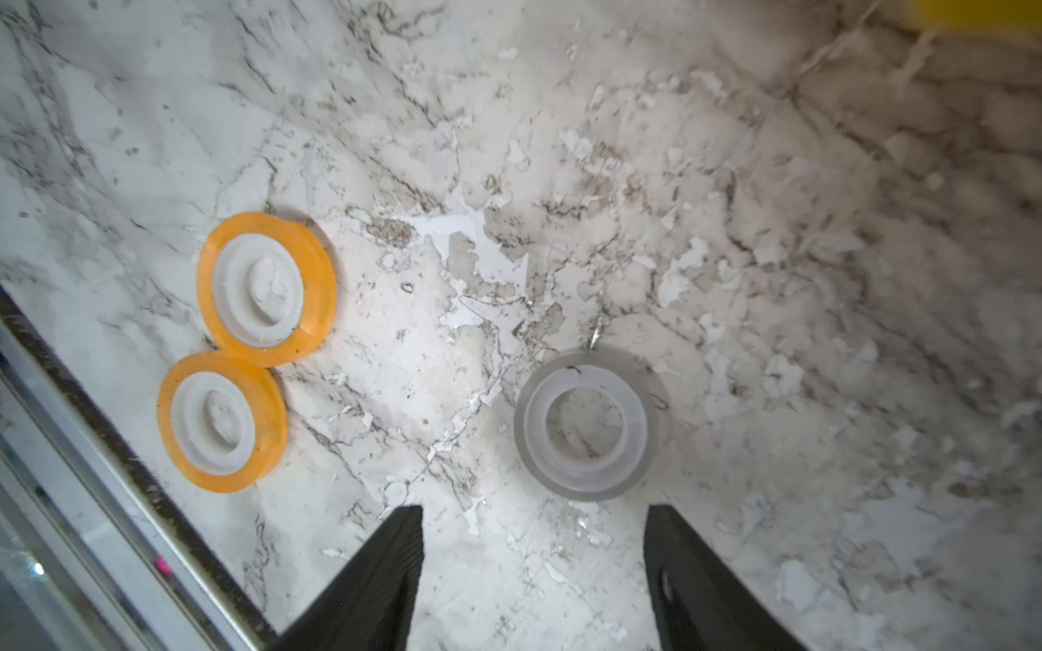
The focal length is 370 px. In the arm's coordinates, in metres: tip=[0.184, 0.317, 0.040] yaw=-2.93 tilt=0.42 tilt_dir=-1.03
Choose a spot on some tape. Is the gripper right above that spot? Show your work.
Tape: pixel (265, 286)
Spot straight below the gripper: (537, 481)
Gap right in the image ≈ -0.109 m
Gap up in the image ≈ 0.060 m
Image right, in the arm's axes = (cos(yaw), sin(yaw)) = (cos(-2.93), sin(-2.93)) = (-0.978, -0.210)
Image up, in the arm's axes = (-sin(yaw), cos(yaw)) = (0.210, -0.978)
Move = gap right × image right + gap up × image up = -0.109 × (-0.978, -0.210) + 0.060 × (0.210, -0.978) = (0.119, -0.036) m
New position = tip + move = (0.184, 0.317) + (0.119, -0.036) = (0.303, 0.281) m
Length of the move = √(0.119² + (-0.036)²) = 0.124 m
Lined up (within 0.02 m)? 0.124 ≥ 0.02, so no
